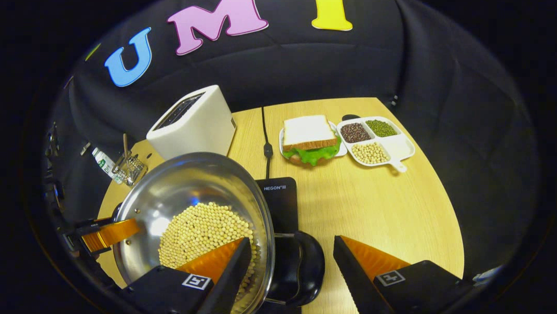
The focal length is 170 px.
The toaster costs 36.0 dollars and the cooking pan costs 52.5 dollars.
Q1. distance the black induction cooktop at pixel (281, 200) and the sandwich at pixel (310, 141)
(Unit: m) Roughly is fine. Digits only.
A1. 0.13

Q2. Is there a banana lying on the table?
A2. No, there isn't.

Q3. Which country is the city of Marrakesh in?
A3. Marrakesh is in Morocco.

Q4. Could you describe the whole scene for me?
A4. A light wooden table holds a shiny metal pan full of pale yellow beans, a white toaster, a sandwich with lettuce and a divided white dish of beans or grains. Dark fabric hangs behind it with large colourful letters on it. Two gripper fingers with orange parts reach in from the bottom.

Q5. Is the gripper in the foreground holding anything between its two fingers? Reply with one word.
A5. Nothing

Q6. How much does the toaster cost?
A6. 36.0 dollars

